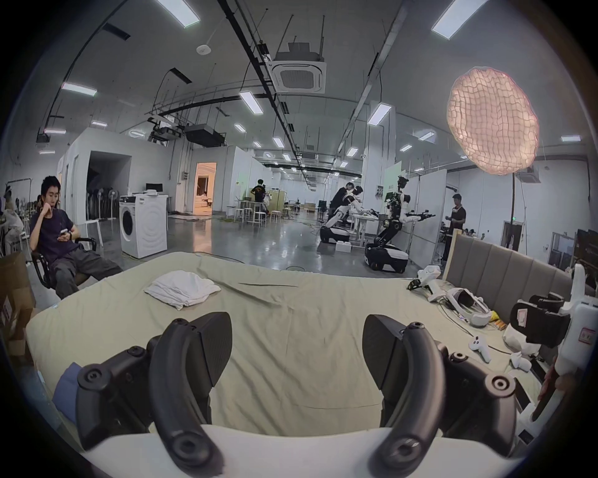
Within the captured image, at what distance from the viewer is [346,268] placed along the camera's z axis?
8.322ft

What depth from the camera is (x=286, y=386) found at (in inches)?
11.84

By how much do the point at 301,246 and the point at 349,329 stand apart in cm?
304.0

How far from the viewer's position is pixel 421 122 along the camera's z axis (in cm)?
473.3

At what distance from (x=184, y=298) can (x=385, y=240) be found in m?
2.768

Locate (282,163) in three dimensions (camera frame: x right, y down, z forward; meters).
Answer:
(-0.696, -3.204, 7.007)

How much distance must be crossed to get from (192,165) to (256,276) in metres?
7.557

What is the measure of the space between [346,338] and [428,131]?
7985 millimetres

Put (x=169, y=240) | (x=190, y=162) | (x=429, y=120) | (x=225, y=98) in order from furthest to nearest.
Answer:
(x=190, y=162) → (x=429, y=120) → (x=225, y=98) → (x=169, y=240)

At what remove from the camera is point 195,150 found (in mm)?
6070

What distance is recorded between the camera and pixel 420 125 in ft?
15.754

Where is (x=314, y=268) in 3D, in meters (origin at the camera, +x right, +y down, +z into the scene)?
(0.205, 0.409, 2.445)

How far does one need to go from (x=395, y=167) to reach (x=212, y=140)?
20.913 ft

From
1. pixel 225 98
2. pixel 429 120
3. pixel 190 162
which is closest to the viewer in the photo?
pixel 225 98

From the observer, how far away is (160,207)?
1.936m

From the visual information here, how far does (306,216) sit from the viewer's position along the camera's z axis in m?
6.749

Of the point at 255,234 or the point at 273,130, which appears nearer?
the point at 255,234

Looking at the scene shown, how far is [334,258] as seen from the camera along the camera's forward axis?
9.735ft

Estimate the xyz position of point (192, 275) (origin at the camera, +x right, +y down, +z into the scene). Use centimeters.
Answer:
(-46.3, 15.7, 67.0)

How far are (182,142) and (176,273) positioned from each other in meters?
7.475

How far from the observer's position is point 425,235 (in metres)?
2.639

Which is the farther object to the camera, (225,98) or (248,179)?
(248,179)

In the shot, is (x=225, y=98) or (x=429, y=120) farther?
(x=429, y=120)
